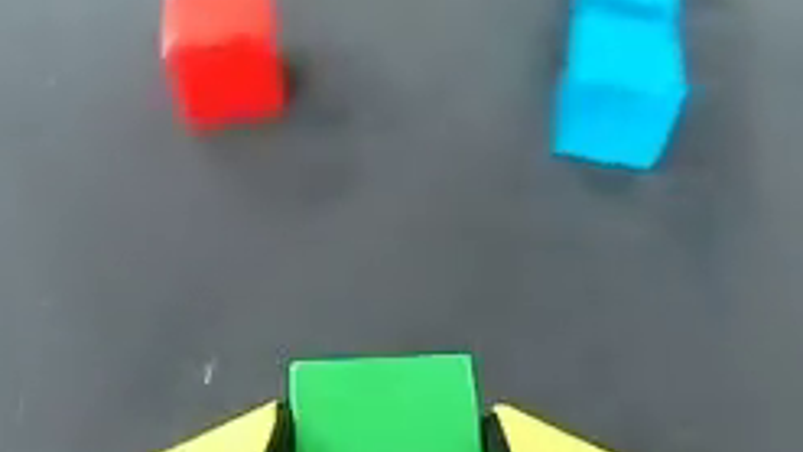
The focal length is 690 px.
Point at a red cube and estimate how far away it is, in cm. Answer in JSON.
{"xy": [222, 60], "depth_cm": 17.8}
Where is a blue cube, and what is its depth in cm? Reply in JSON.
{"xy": [629, 82], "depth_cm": 17.2}
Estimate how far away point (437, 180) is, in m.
0.185
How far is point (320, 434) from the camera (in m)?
0.100
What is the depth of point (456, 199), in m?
0.181
